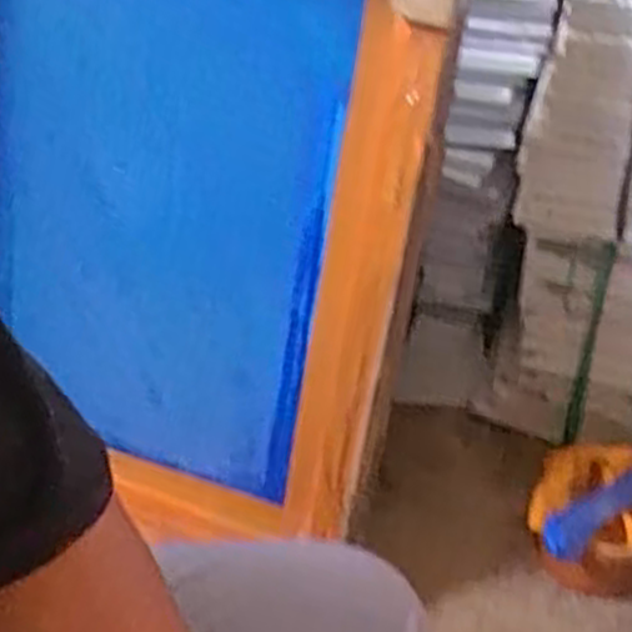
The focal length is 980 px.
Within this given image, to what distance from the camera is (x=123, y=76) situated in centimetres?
64.1

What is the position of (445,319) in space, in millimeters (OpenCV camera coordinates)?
(119, 3, 896)

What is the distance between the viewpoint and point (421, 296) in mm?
882

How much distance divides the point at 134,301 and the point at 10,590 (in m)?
0.36

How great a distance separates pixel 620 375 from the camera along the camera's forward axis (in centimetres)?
77.4

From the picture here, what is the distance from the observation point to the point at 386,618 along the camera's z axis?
0.51 meters

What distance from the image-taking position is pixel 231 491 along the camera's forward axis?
2.348 feet

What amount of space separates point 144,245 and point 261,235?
0.09 metres

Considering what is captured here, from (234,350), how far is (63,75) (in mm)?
217

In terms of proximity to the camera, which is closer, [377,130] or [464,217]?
[377,130]

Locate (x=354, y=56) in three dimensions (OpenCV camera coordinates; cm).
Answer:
(2.2, -15.0, 56.7)

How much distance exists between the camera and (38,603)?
14.80 inches

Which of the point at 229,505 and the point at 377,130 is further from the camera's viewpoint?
the point at 229,505

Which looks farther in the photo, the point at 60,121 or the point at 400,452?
the point at 400,452

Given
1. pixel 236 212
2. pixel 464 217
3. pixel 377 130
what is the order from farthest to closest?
pixel 464 217 > pixel 236 212 > pixel 377 130

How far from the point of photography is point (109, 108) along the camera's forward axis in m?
0.66

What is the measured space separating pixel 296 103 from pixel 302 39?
1.80 inches

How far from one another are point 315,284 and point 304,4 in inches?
7.49

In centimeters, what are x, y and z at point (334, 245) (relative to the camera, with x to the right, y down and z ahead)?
(1.2, -4.6, 64.5)

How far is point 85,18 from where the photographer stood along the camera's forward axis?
62.3cm

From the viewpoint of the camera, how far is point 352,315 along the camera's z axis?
639 millimetres

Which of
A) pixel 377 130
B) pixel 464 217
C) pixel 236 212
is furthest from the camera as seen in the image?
pixel 464 217

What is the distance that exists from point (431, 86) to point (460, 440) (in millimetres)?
383
